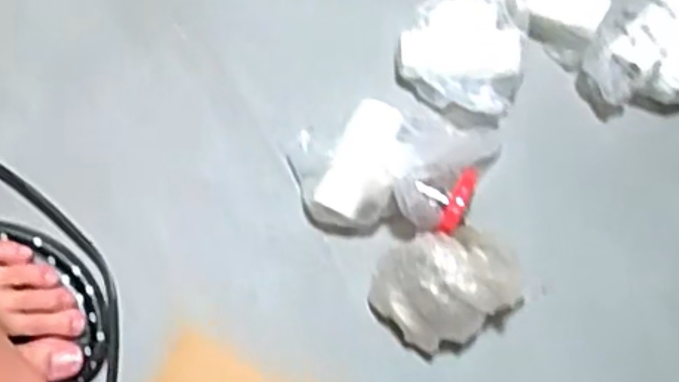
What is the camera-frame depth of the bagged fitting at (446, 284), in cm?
49.3
